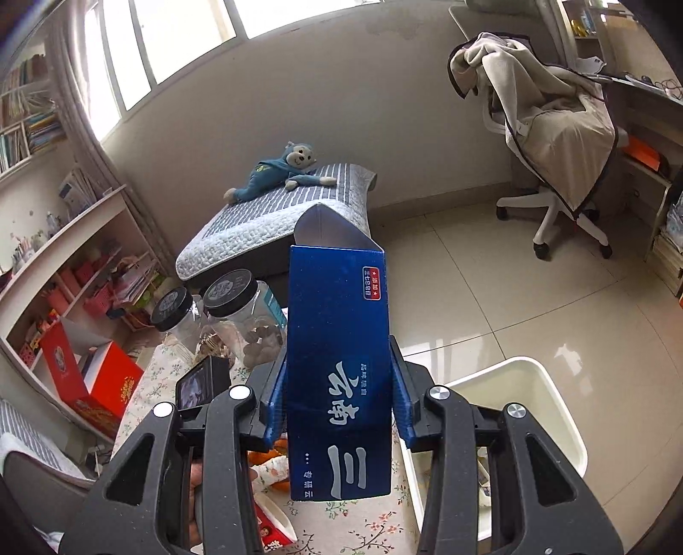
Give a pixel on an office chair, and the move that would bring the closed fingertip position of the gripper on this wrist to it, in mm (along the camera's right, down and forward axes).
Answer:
(550, 214), offset (807, -287, 631)

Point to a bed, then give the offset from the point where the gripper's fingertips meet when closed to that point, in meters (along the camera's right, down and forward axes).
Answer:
(273, 217), offset (-0.176, -0.193, 0.517)

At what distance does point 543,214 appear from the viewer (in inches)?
36.65

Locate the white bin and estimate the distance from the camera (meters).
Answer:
(550, 392), 0.245 meters

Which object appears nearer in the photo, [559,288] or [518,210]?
[559,288]

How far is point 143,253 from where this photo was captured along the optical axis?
1182 mm

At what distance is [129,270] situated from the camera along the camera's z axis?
1.02m

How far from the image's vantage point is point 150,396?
0.45 metres

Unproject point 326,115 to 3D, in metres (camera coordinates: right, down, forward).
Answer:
(-0.065, -0.695, 0.961)

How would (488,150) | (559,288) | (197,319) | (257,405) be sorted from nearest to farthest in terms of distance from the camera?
1. (257,405)
2. (197,319)
3. (559,288)
4. (488,150)

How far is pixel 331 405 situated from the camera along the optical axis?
9.2 cm

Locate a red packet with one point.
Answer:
(269, 529)

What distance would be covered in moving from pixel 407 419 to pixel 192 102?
1361 mm

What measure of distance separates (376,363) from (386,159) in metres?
1.15

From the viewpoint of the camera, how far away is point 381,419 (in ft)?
0.31

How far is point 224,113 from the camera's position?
0.92m

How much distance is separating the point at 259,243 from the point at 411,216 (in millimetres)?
848

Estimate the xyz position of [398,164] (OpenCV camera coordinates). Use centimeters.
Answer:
(25.7, -52.1, 109.7)

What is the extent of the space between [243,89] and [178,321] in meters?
1.02

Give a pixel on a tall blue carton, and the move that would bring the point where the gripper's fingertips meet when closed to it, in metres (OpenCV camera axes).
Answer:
(337, 341), offset (-0.003, -0.012, -0.029)

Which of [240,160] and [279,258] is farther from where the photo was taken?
[240,160]

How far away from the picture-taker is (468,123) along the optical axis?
95.4 centimetres
